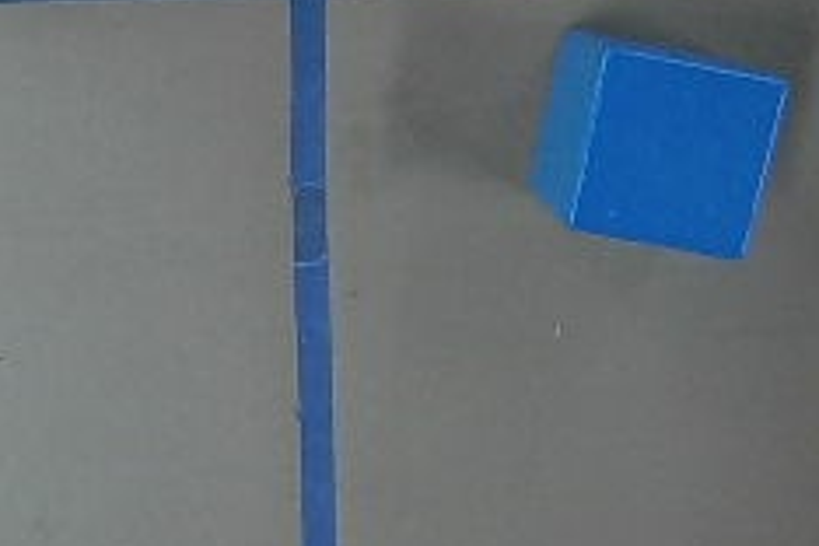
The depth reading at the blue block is 0.419 meters.
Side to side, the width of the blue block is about 0.060 meters.
